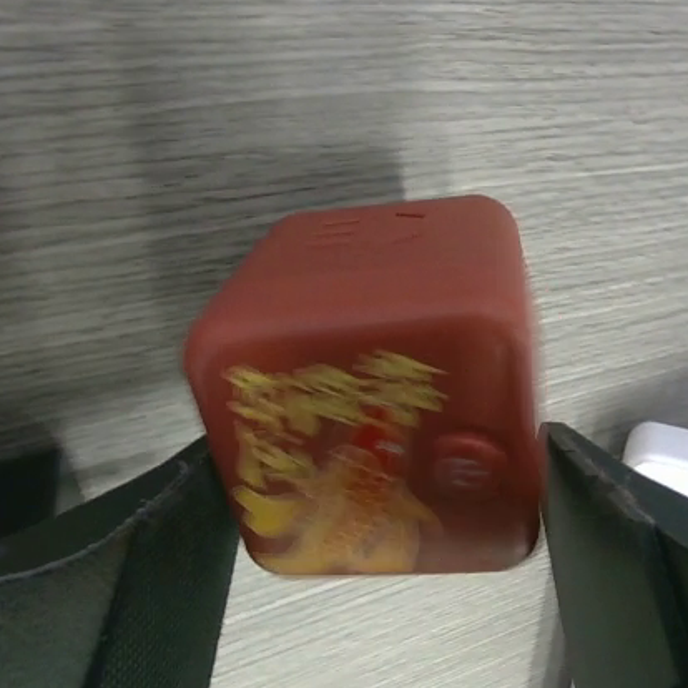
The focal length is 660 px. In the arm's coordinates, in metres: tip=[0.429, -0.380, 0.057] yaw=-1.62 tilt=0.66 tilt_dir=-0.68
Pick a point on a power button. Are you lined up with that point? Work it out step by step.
Power button: at (469, 461)
Spot straight below the gripper: (398, 429)
Offset right in the picture ≈ -0.006 m (as if seen from straight overhead; perspective puts the point's pixel right of the landing spot)
Offset up in the picture ≈ 0.016 m (as if seen from straight overhead; perspective puts the point's pixel below the landing spot)
Picture right, in the arm's axes = (cos(yaw), sin(yaw)) = (cos(-1.62), sin(-1.62)) = (-0.049, -0.999)
Picture up, in the arm's axes = (-sin(yaw), cos(yaw)) = (0.999, -0.049)
Move = offset right × picture right + offset up × picture up = -0.006 × (-0.049, -0.999) + 0.016 × (0.999, -0.049) = (0.016, 0.005) m
Target = tip + move = (0.429, -0.380) + (0.016, 0.005) = (0.445, -0.375) m
Length of the move = √(0.016² + 0.005²) = 0.017 m
Lined up (within 0.02 m)? 0.017 < 0.02, so yes
